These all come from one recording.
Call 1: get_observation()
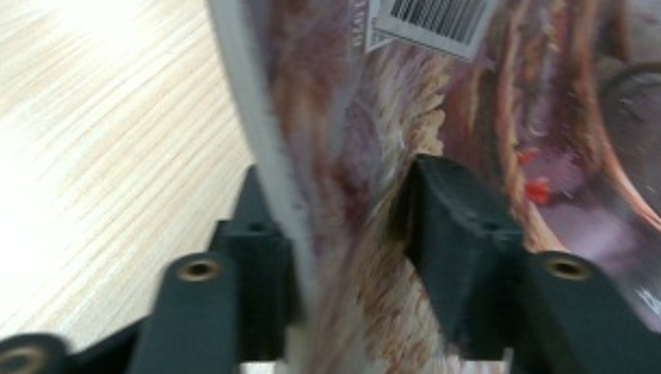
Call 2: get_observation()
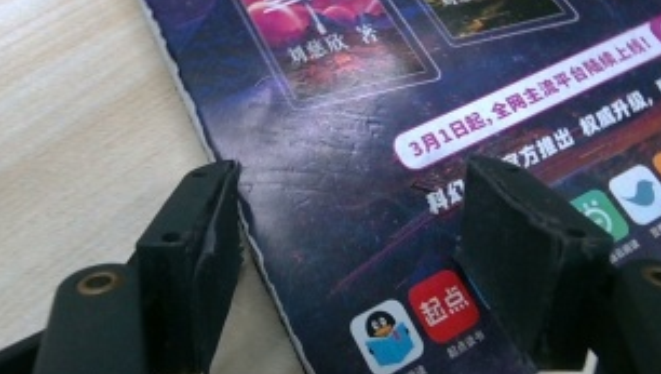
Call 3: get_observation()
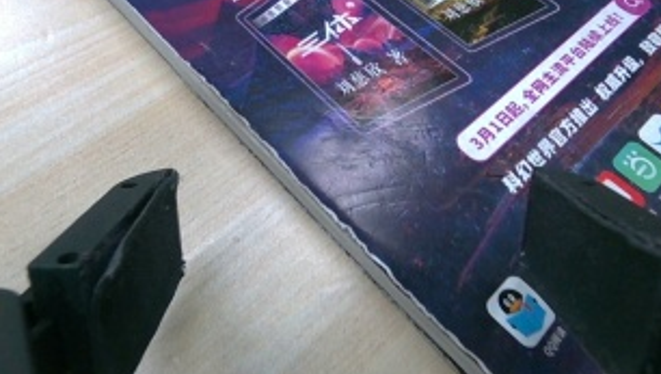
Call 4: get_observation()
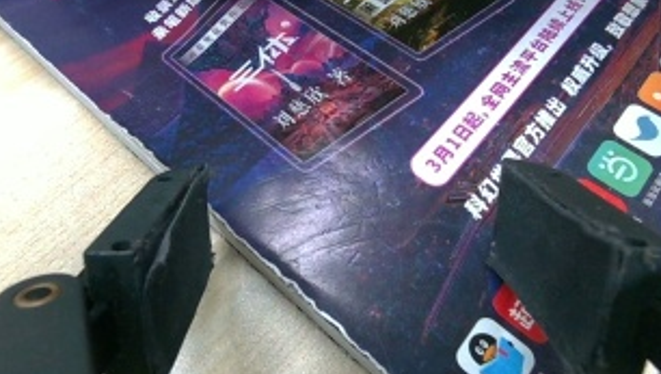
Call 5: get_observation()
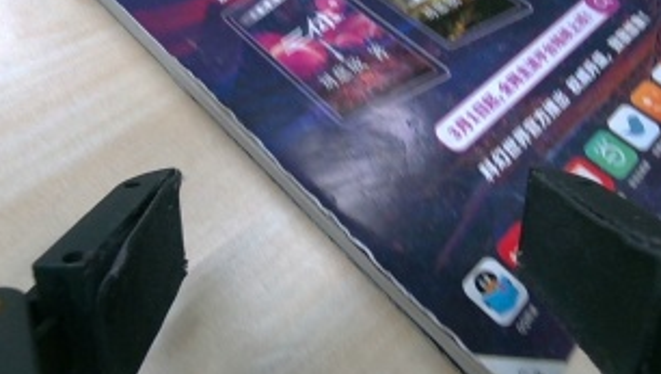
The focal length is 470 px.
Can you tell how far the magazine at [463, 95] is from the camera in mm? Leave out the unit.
142

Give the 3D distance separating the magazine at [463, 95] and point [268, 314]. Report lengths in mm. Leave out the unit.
85

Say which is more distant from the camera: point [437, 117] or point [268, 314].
point [437, 117]

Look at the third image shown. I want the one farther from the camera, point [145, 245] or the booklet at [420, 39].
booklet at [420, 39]

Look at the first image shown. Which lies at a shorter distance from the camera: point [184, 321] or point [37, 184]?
point [184, 321]

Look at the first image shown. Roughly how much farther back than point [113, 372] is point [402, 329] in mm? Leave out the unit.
37

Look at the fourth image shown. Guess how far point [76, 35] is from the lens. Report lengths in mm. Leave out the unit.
124

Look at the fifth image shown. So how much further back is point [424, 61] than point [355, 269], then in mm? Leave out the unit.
25

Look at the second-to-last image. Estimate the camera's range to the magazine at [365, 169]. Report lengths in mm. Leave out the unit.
102

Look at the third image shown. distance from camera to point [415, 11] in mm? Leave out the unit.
150

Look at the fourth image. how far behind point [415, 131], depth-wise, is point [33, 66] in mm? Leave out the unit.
24

